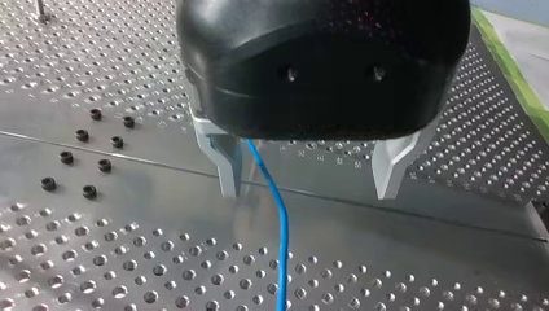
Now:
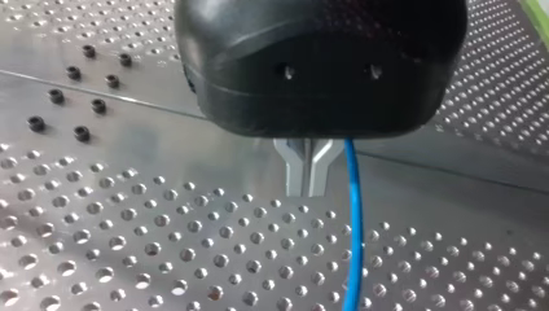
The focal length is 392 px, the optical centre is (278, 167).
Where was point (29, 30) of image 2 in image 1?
[42, 96]
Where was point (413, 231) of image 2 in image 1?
[388, 273]
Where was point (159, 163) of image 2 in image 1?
[157, 216]
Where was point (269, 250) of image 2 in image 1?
[257, 295]
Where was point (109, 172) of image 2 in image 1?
[113, 227]
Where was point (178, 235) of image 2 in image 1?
[173, 283]
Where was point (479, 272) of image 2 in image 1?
out of view
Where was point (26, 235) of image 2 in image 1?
[38, 286]
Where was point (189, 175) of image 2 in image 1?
[185, 227]
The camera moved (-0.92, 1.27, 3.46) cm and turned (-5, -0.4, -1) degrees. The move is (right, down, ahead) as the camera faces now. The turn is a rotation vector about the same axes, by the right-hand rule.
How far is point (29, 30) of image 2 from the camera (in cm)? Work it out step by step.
Match in image 1: (42, 96)
Lens distortion: small
Corrected for the turn = (42, 96) rotated by (5, 0.4, 1) degrees = (43, 56)
Disparity in y = 56 - 30 = 26 px
Pixels from centre = 56 - 167 = -111 px
Depth = (focal length * move down - pixels from centre * move ahead) / disparity = (392 * 1.27 - (-111) * 3.46) / 26 = (497.84 - (-384.06)) / 26 = 881.9 / 26 = 33.9 cm
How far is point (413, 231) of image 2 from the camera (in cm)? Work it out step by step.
Match in image 1: (388, 273)
Lens distortion: small
Corrected for the turn = (388, 273) rotated by (5, 0.4, 1) degrees = (387, 239)
Disparity in x = 387 - 413 = -26 px
Pixels from centre = 387 - 278 = 109 px
Depth = (focal length * move right - pixels from centre * move ahead) / disparity = (392 * (-0.92) - 109 * 3.46) / (-26) = (-360.64 - 377.14) / (-26) = -737.78 / (-26) = 28.4 cm
